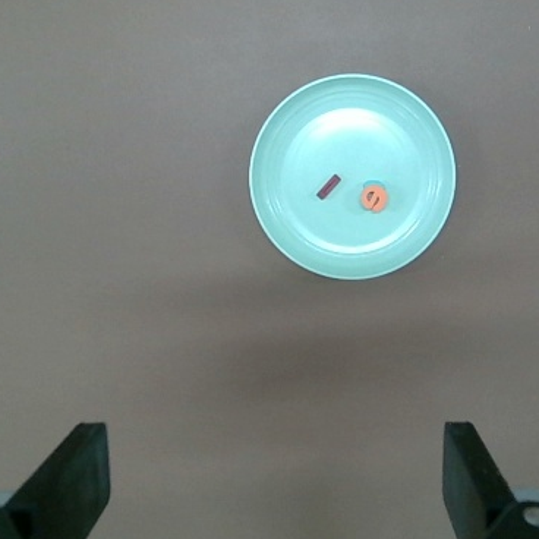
- jaws-to-green plate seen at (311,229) translation: right by 0.7 cm; up by 1.8 cm; forward by 40.6 cm
- end effector to the teal letter axial: 40.3 cm
- sideways move to the teal letter: right by 6.6 cm
